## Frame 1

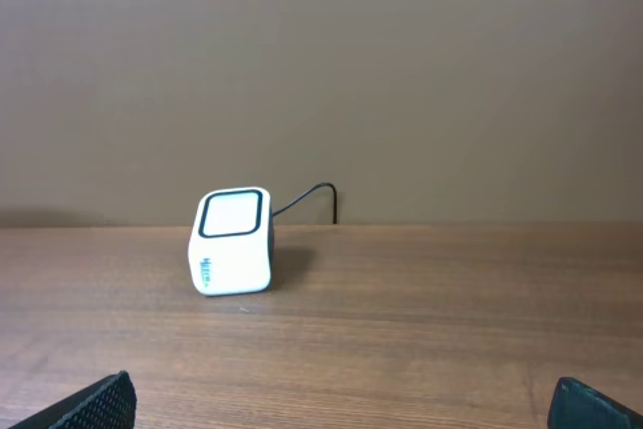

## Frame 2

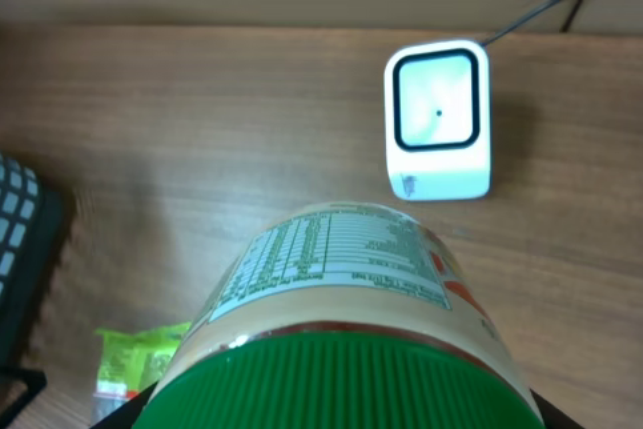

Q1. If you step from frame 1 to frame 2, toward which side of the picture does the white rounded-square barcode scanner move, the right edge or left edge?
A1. Right edge.

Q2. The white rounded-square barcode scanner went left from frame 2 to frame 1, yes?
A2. Yes.

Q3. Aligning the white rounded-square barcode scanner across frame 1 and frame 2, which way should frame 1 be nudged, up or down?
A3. Up.

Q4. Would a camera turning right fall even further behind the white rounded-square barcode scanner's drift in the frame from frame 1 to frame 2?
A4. No.

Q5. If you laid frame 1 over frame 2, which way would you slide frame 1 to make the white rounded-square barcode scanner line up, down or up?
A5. Up.

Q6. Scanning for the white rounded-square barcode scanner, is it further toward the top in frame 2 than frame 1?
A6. Yes.

